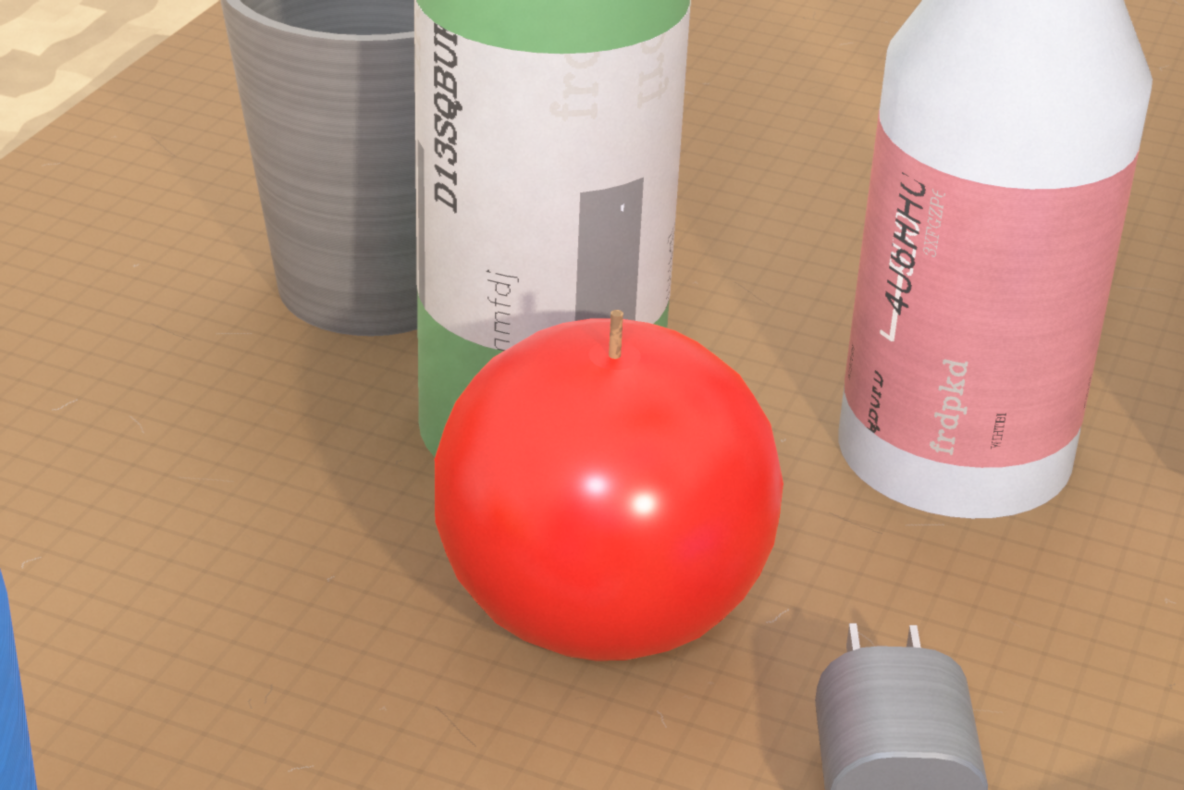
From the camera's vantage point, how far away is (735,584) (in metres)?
0.440

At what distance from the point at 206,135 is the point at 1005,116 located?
285 millimetres

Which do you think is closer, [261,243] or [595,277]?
[595,277]

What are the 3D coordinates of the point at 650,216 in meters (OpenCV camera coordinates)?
(0.013, -0.040, 0.480)

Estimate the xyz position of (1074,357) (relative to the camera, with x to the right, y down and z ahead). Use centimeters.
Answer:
(11.0, -0.9, 49.2)

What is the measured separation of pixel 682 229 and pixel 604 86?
16.6 cm

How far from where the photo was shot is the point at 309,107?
518 millimetres

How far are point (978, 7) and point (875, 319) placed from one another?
3.14 inches

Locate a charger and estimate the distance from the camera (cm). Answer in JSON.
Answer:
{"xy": [897, 720], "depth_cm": 41.4}

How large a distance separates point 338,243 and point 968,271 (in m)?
0.164

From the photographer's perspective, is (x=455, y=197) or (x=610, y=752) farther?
(x=455, y=197)

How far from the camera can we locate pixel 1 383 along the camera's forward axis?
0.540 metres

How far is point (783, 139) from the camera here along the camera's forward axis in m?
0.662

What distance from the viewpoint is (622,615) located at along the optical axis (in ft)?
1.411

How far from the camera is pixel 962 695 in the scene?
426mm

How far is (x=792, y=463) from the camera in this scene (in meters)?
0.525

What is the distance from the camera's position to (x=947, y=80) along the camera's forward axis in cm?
45.6
